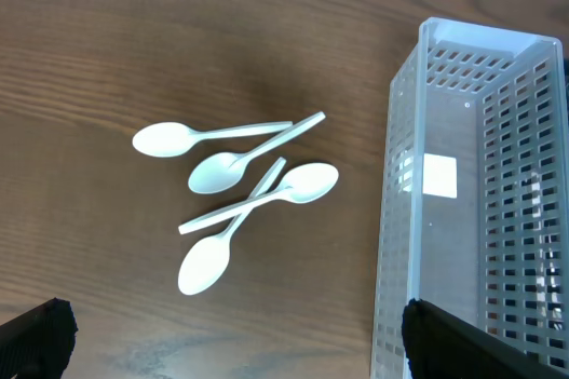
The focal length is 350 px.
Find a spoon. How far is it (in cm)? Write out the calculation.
Pixel: (218, 172)
Opposite edges: (189, 187), (316, 123)
Size in the image = √((316 − 189)² + (187 − 123)²) = 142 px
True size ≈ 15.5 cm
Distance from the camera = focal length × true size ÷ size in the image = 350 × 15.5 ÷ 142 = 38.2 cm
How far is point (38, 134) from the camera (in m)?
0.367
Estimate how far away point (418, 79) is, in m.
0.306
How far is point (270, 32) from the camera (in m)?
0.406
